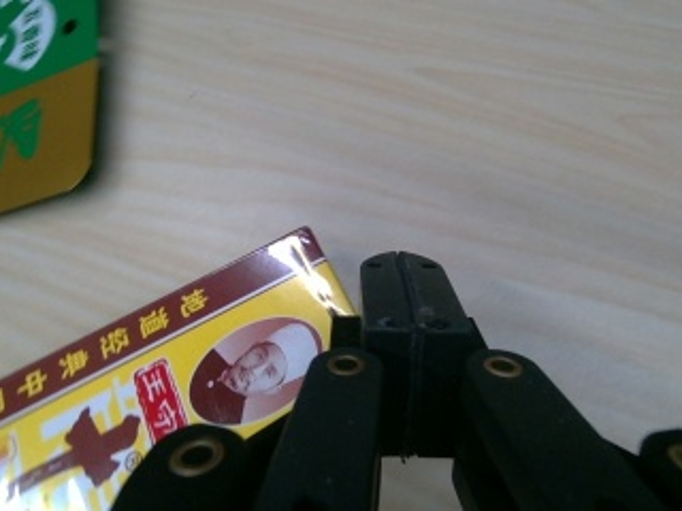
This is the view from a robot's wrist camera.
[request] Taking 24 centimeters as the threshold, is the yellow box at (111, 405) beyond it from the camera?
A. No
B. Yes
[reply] A
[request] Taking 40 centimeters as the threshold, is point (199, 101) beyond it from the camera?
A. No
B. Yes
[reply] A
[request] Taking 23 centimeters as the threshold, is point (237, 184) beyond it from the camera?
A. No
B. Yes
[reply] A
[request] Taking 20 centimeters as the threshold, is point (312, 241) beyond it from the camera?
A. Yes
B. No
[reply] B
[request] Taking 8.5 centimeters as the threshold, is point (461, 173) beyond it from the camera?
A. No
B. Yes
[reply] B
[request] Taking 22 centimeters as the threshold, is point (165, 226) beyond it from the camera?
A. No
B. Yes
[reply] A
